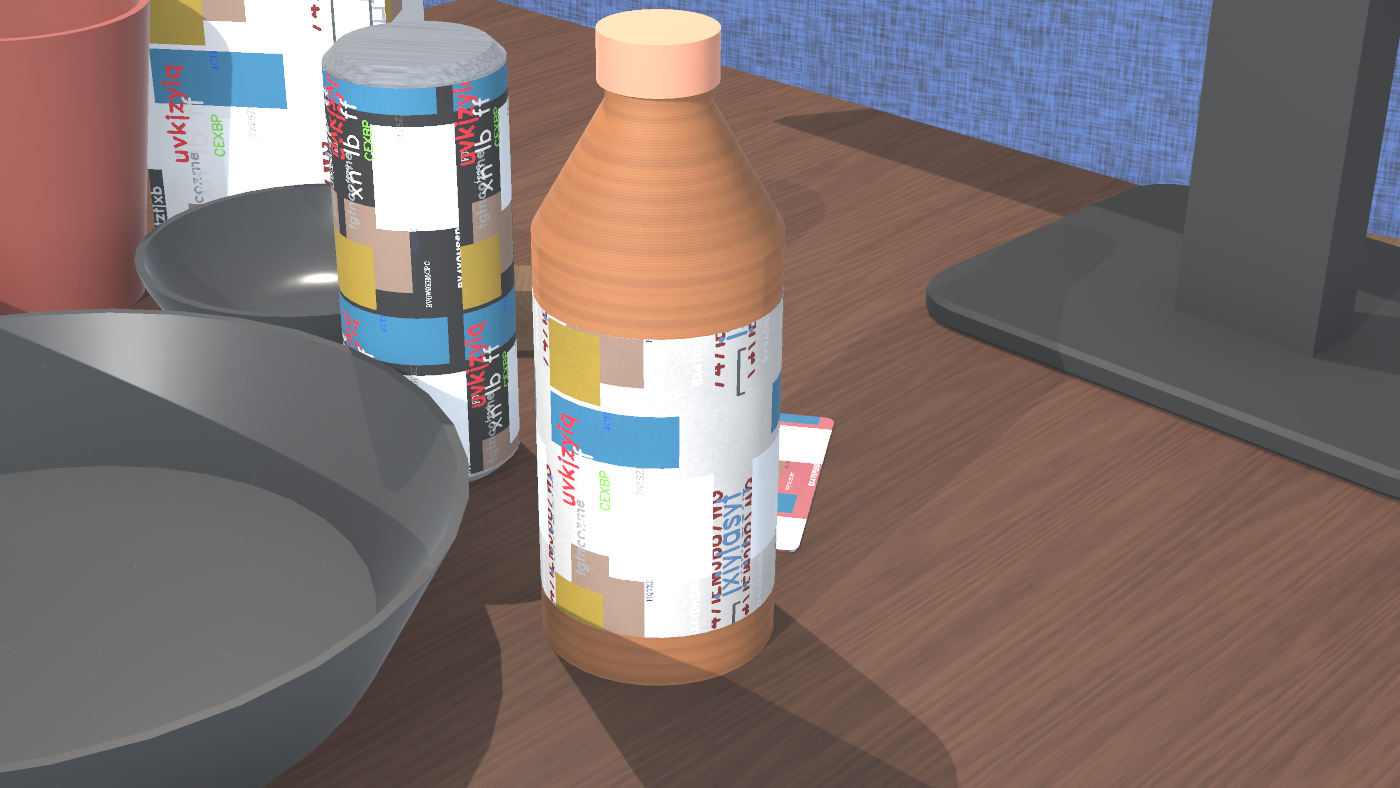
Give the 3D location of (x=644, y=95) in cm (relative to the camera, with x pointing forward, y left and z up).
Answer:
(47.7, 1.3, 7.0)

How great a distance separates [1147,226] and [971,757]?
34.7cm

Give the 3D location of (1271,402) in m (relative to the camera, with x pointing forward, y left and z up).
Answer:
(0.660, -0.186, -0.003)

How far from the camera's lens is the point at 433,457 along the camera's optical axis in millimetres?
562

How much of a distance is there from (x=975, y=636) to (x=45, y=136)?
14.11 inches

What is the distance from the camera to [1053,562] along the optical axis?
58.8cm

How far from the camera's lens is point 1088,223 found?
31.42 inches

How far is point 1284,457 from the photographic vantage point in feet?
2.123

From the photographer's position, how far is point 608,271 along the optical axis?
0.481 meters

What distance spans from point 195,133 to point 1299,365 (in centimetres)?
41.3

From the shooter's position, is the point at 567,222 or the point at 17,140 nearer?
the point at 567,222

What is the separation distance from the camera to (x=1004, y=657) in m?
0.544

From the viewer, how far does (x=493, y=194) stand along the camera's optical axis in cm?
59.0

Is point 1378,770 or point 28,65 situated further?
point 28,65

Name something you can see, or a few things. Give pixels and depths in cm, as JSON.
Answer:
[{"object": "bottle", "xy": [658, 371], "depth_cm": 49.0}]

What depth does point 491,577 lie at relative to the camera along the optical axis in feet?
1.896

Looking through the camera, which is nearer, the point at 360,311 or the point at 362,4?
the point at 360,311

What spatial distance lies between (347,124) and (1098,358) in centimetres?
26.9
